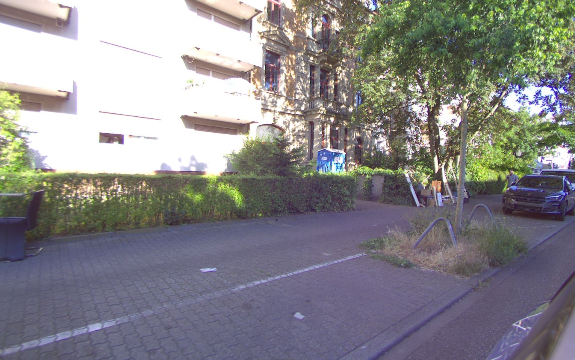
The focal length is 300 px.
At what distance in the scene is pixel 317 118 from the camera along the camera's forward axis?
18.0 metres

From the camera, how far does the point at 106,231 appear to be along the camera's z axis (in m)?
5.73

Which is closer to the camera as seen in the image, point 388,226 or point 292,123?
point 388,226

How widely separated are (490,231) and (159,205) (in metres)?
6.81

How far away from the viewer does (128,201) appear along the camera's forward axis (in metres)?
5.96

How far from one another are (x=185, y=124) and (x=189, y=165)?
190 centimetres

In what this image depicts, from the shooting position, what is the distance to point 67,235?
17.5 feet

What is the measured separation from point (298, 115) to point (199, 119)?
254 inches

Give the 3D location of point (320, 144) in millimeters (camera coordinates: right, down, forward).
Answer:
(2275, -1872, 18167)

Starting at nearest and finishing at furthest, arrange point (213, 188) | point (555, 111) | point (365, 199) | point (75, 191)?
1. point (75, 191)
2. point (213, 188)
3. point (365, 199)
4. point (555, 111)

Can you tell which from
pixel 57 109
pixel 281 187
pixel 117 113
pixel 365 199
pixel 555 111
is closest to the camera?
pixel 281 187

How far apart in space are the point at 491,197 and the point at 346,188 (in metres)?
12.5

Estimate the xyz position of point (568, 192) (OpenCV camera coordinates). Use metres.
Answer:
(10.16, 0.54, 10.61)

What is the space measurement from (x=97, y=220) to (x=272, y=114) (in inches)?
495

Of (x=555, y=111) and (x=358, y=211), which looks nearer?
(x=358, y=211)

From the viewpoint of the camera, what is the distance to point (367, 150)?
2358cm

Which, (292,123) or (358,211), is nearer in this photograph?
(358,211)

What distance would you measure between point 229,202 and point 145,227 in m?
1.99

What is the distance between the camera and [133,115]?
12760 mm

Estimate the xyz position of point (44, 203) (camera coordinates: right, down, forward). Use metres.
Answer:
(-4.06, 0.44, 5.05)

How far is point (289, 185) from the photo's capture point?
891 cm

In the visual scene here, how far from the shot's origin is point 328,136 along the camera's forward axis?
18737 mm

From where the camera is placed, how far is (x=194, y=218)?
704 centimetres
